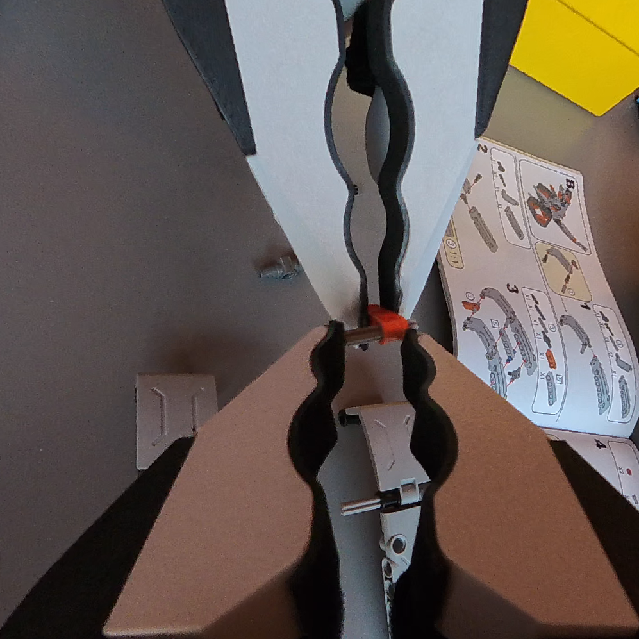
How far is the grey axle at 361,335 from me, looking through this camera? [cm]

Roughly 15.2 cm from the viewpoint.

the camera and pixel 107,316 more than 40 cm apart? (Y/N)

N.

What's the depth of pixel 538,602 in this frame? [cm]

The camera is 5.9 cm from pixel 538,602.

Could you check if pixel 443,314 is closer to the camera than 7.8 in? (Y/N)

N.

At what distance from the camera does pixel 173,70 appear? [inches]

Roughly 10.2 in.

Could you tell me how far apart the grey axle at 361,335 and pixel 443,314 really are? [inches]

Close to 4.6 in.

